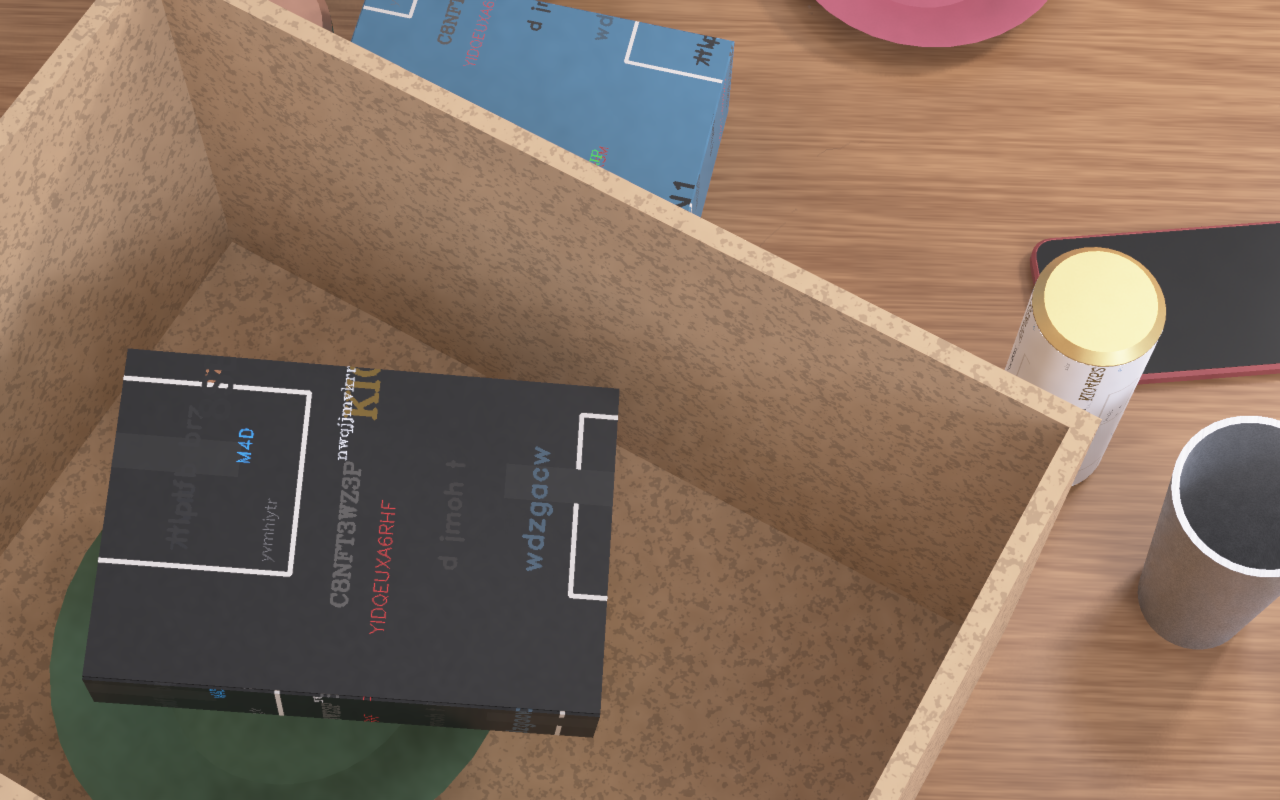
Q: How far into the scene is point (284, 352), counting from the camera? Round it.
A: approximately 107 cm
Q: How far off is the book at pixel (355, 545) from whoever took this picture? Round it.
A: approximately 86 cm
Q: What's the spatial distance between point (1007, 52) and the can at pixel (1090, 336)? Round it.
A: approximately 26 cm
Q: Compute the depth of the cup at pixel (1229, 522) in camera coordinates. Round it.
A: approximately 101 cm
Q: camera to the can at pixel (1090, 336) distance pls
Round it.
A: approximately 93 cm
Q: What's the distance from my viewpoint to point (863, 484)? Round it.
A: approximately 95 cm
Q: Find the depth of point (15, 592). Round it.
A: approximately 102 cm
